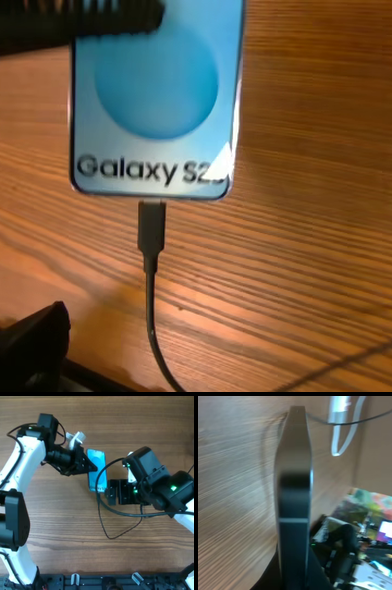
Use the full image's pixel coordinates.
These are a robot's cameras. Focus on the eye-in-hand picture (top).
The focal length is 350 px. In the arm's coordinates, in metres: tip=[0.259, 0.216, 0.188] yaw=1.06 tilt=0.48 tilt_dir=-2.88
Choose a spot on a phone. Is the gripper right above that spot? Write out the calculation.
Phone: at (156, 98)
Spot straight below the gripper: (326, 218)
Error right in the image ≈ -0.052 m
Error up in the image ≈ 0.071 m
Image right, in the arm's axes = (cos(yaw), sin(yaw)) = (cos(1.06), sin(1.06)) = (0.489, 0.872)
Image up, in the arm's axes = (-sin(yaw), cos(yaw)) = (-0.872, 0.489)
Move = error right × image right + error up × image up = -0.052 × (0.489, 0.872) + 0.071 × (-0.872, 0.489) = (-0.087, -0.011) m
Goal = tip + move = (0.259, 0.216) + (-0.087, -0.011) = (0.172, 0.205) m
Distance to move = √((-0.087)² + (-0.011)²) = 0.088 m
Lined up (within 0.02 m)? 0.088 ≥ 0.02, so no
